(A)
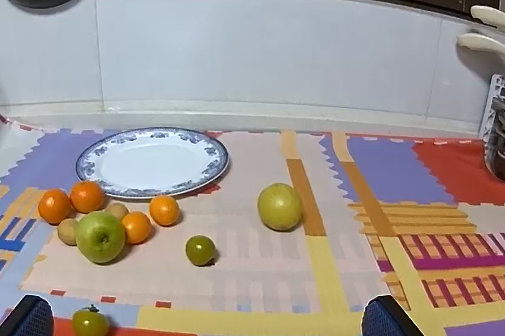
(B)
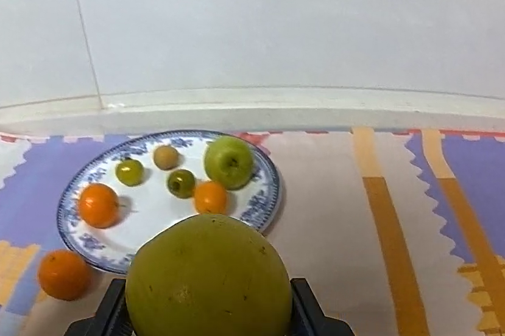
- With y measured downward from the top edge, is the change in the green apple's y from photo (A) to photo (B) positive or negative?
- Negative.
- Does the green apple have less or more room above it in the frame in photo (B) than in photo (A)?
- Less.
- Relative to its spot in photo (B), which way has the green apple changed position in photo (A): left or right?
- Left.
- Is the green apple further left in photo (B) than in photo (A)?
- No.
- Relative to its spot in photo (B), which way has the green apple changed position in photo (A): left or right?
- Left.
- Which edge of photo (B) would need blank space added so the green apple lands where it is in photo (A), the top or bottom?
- Top.
